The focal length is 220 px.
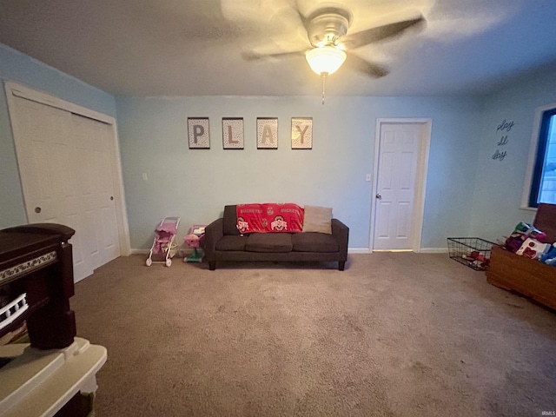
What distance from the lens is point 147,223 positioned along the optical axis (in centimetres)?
361

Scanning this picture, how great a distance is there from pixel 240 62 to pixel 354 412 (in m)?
3.02

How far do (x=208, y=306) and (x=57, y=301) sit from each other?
1594 millimetres

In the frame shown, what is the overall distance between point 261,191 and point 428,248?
294 centimetres

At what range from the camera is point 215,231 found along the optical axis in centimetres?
298

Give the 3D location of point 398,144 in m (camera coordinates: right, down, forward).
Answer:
(1.94, -1.03, 3.51)

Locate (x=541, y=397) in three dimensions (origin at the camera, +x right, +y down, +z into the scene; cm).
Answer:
(158, 113, 131)

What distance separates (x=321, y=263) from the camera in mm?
3203

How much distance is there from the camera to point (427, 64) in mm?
2332

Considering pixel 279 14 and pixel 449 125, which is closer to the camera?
pixel 279 14

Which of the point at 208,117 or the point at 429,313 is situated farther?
the point at 208,117

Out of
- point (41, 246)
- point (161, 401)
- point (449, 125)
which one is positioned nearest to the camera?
point (41, 246)

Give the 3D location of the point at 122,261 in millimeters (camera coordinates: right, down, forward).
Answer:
(-2333, 804, 3283)

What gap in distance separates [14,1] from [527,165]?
5.15m

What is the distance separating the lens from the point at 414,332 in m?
1.83

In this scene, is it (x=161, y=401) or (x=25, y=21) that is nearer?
(x=161, y=401)

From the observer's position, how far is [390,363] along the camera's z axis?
1541 millimetres

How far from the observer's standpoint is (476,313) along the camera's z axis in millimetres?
2068

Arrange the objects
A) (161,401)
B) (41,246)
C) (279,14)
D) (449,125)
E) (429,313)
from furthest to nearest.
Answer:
(449,125), (429,313), (279,14), (161,401), (41,246)

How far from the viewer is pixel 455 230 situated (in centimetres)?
358

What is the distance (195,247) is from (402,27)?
128 inches

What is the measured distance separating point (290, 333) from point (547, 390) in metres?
1.63

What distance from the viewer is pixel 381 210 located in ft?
12.0
